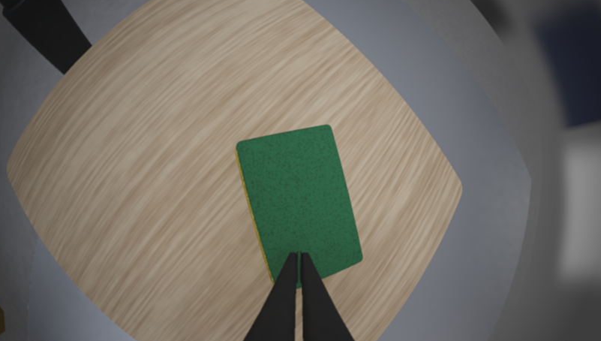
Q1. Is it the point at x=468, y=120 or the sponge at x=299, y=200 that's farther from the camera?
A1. The point at x=468, y=120

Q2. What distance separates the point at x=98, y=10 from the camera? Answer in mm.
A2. 776 mm

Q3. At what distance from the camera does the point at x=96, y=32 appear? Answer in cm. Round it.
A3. 78 cm

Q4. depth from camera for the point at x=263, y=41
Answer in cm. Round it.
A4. 19 cm

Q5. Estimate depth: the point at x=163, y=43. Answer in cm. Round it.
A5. 16 cm

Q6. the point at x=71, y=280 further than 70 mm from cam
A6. Yes

